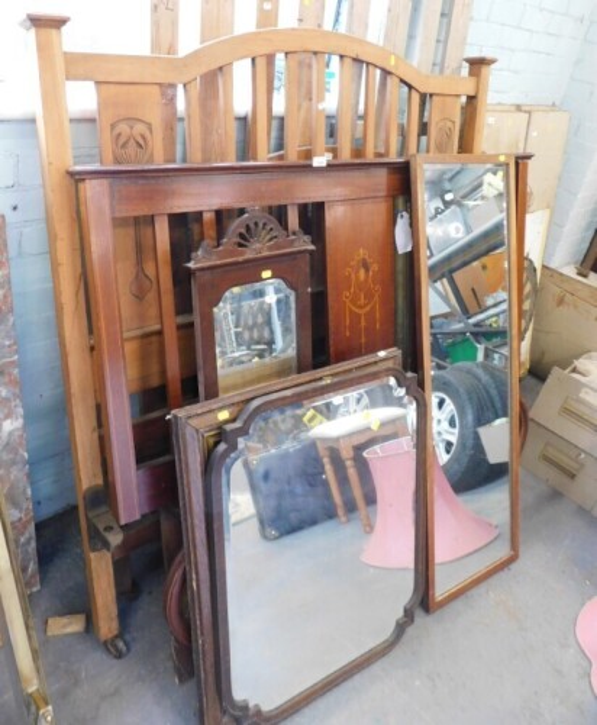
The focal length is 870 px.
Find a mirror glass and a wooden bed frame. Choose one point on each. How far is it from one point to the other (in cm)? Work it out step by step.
Mirror glass: at (470, 367), depth ≈ 247.4 cm
Wooden bed frame: at (145, 242), depth ≈ 197.9 cm
Difference in the image plane ≈ 88.5 cm
Depth difference = 247.4 − 197.9 = 49.5 cm
Total distance = √(difference in the image plane² + depth difference²) = √(88.5² + 49.5²) = 101.4 cm
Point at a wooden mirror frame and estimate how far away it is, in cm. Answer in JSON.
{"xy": [423, 363], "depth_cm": 230.4}
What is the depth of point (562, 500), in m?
2.869
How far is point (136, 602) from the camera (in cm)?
238.7
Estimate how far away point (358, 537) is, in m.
2.199
